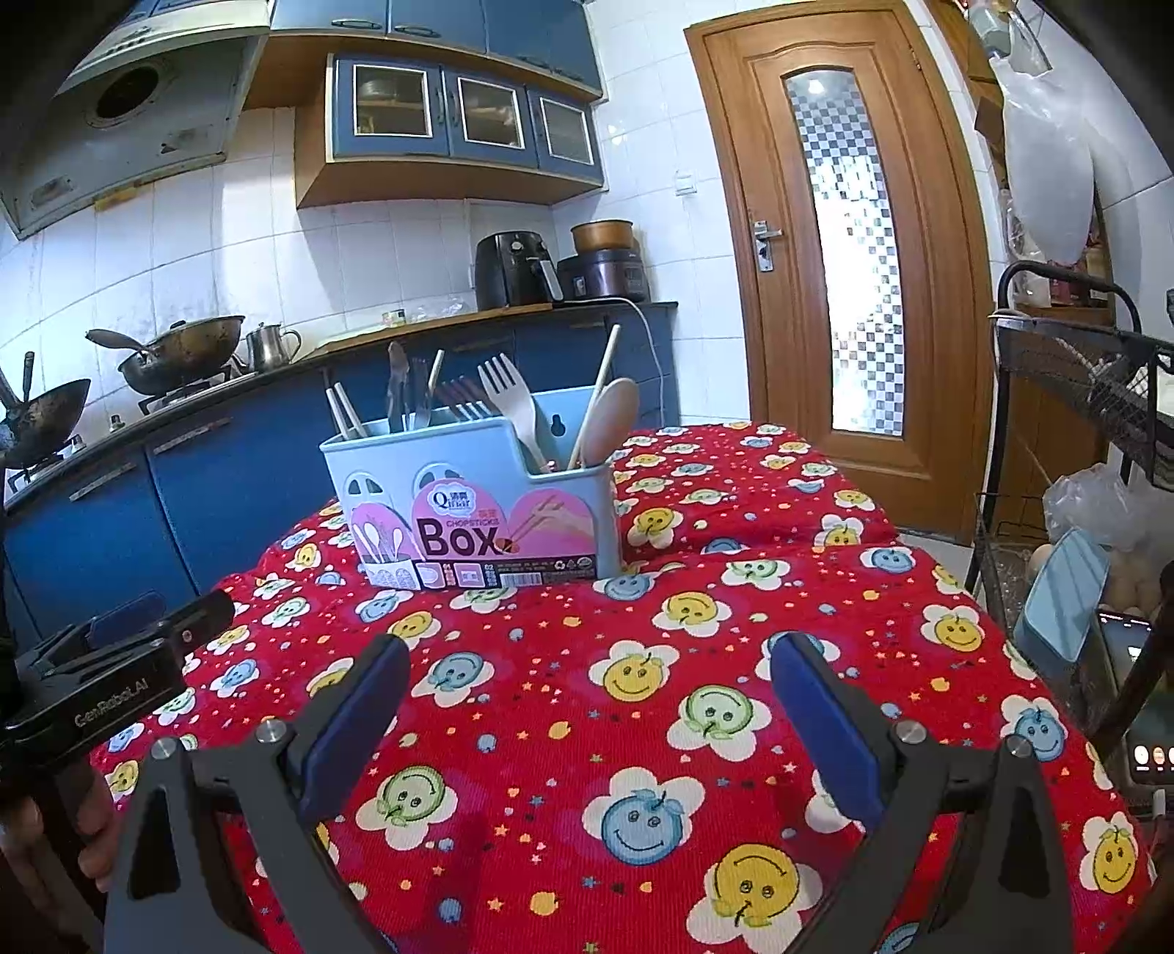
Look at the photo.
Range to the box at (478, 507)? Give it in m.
0.259 m
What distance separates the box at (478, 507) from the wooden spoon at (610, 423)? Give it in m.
0.094 m
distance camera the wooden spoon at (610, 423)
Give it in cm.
22.2 cm
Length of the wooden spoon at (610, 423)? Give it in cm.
5.1 cm
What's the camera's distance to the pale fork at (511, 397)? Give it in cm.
29.2 cm
